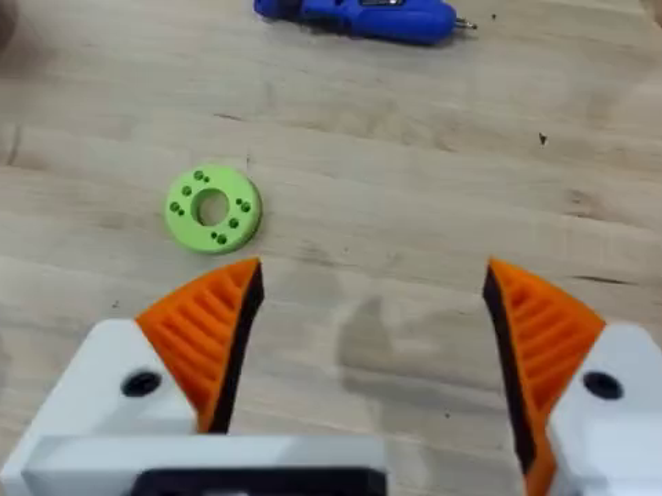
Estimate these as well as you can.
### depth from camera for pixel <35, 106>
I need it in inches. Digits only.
21

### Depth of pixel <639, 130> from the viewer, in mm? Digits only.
477

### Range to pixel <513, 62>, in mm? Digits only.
500

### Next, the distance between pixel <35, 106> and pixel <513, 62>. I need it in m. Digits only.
0.50

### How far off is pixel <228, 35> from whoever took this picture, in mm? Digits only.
533

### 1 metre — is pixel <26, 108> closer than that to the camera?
yes

